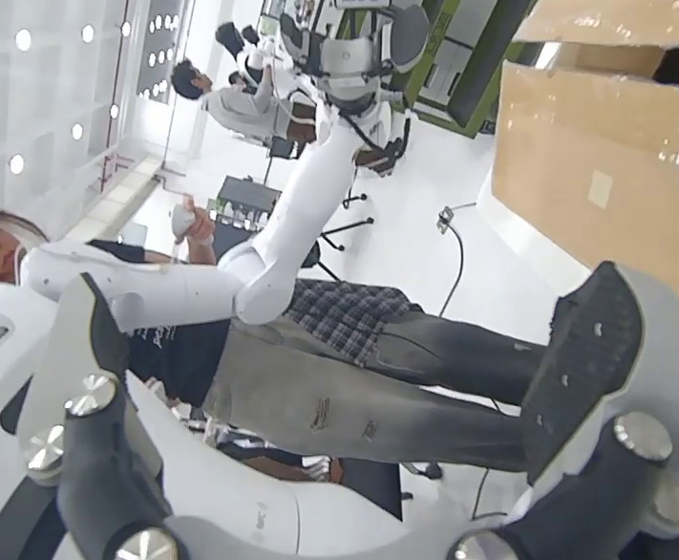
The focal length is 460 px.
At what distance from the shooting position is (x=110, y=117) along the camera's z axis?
598.0 centimetres

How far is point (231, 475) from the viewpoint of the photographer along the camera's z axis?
45.0 centimetres

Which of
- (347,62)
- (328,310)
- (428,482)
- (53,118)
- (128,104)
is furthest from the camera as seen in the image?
(128,104)

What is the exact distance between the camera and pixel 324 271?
388.9 cm

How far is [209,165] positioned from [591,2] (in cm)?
615.3

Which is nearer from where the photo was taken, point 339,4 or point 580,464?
point 580,464

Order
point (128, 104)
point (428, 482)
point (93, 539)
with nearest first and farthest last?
1. point (93, 539)
2. point (428, 482)
3. point (128, 104)

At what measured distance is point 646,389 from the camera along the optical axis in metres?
0.072

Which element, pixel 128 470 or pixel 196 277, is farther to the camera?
pixel 196 277

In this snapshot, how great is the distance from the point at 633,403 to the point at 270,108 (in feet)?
10.404

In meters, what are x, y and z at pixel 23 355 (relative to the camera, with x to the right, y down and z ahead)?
(-0.253, 0.060, 0.358)

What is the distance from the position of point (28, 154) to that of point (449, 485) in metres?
5.502

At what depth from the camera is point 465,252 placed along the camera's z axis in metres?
1.991

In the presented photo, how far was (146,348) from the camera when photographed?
88.4 cm

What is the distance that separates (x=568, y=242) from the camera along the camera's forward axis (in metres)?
0.318

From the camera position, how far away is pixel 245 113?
2929mm

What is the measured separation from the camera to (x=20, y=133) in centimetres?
471.4

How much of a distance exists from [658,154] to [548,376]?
230 mm

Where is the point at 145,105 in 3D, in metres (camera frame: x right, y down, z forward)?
(-2.653, -2.330, 5.948)

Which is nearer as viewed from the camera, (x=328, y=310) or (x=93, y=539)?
(x=93, y=539)

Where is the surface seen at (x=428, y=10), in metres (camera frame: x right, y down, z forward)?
(0.334, -1.047, 1.701)

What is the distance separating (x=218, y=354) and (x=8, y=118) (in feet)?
16.873

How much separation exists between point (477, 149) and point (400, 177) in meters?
0.970
